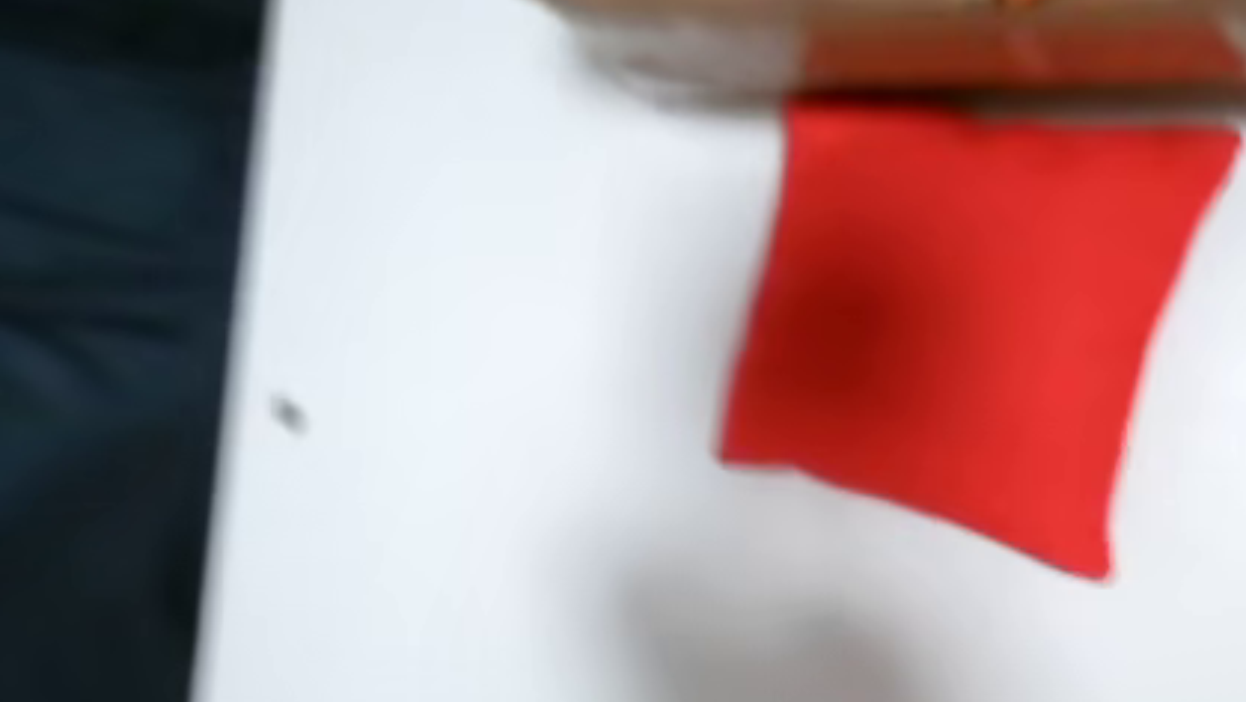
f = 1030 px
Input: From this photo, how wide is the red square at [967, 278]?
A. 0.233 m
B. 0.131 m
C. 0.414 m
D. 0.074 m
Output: D
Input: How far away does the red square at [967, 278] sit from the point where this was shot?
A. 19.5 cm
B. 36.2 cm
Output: A
